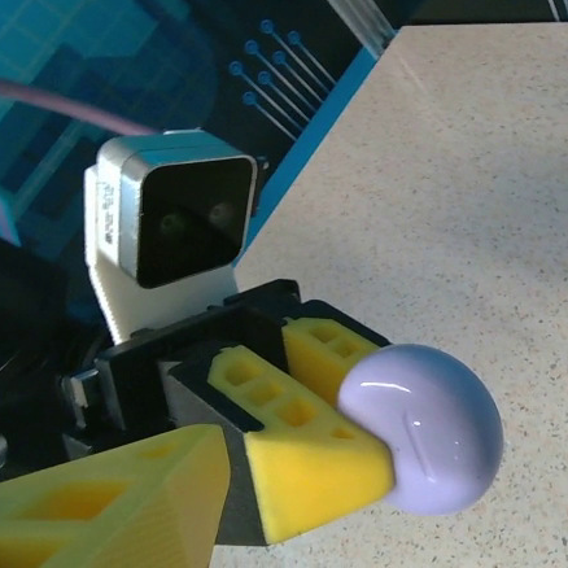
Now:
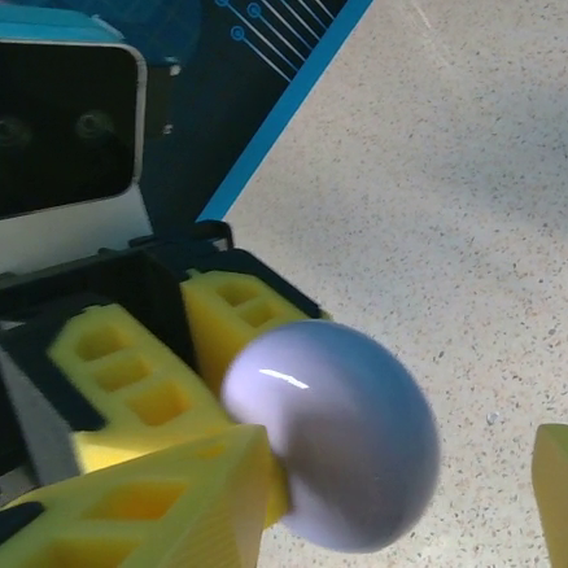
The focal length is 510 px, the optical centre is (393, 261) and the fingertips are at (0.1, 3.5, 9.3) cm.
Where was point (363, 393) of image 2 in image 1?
[456, 398]
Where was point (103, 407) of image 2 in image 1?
[258, 416]
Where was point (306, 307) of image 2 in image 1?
[379, 342]
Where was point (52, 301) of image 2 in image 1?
[189, 346]
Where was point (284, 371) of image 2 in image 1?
[392, 382]
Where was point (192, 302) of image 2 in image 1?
[292, 342]
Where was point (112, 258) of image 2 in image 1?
[222, 312]
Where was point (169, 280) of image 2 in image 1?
[270, 327]
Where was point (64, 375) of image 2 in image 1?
[226, 396]
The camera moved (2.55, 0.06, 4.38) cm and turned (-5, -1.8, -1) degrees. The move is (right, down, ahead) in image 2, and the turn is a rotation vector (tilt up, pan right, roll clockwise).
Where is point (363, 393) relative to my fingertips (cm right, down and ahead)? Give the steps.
Match in image 1: (456, 398)
Lens distortion: small
Corrected for the turn = (456, 398) rotated by (5, 1.8, 1) degrees = (469, 353)
Disparity in x = 469 - 363 = 106 px
Pixels from centre = 469 - 393 = 76 px
Depth = (focal length · move right - pixels from centre · move ahead) / disparity = (510 · 2.55 - 76 · 4.38) / 106 = (1300.5 - 332.88) / 106 = 967.62 / 106 = 9.1 cm
Right of the camera = (x - centre x) · depth / focal length = (363 - 393) · 9.1 / 510 = -0.5 cm
Down from the camera = (y - centre y) · depth / focal length = (393 - 261) · 9.1 / 510 = 2.4 cm
From the fingertips = (right, down, depth) - fingertips = (-0.5, 2.4, 9.1) - (0.1, 3.5, 9.3) = (-0.6, -1.1, -0.2) cm
Between the fingers? maybe
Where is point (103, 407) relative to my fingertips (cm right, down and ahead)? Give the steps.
Match in image 1: (258, 416)
Lens distortion: small
Corrected for the turn = (258, 416) rotated by (5, 1.8, 1) degrees = (276, 365)
Disparity in x = 276 - 103 = 173 px
Pixels from centre = 276 - 393 = -117 px
Depth = (focal length · move right - pixels from centre · move ahead) / disparity = (510 · 2.55 - (-117) · 4.38) / 173 = (1300.5 - (-512.46)) / 173 = 1812.96 / 173 = 10.5 cm
Right of the camera = (x - centre x) · depth / focal length = (103 - 393) · 10.5 / 510 = -6.0 cm
Down from the camera = (y - centre y) · depth / focal length = (407 - 261) · 10.5 / 510 = 3.0 cm
From the fingertips = (right, down, depth) - fingertips = (-6.0, 3.0, 10.5) - (0.1, 3.5, 9.3) = (-6.1, -0.5, 1.2) cm
Between the fingers? no
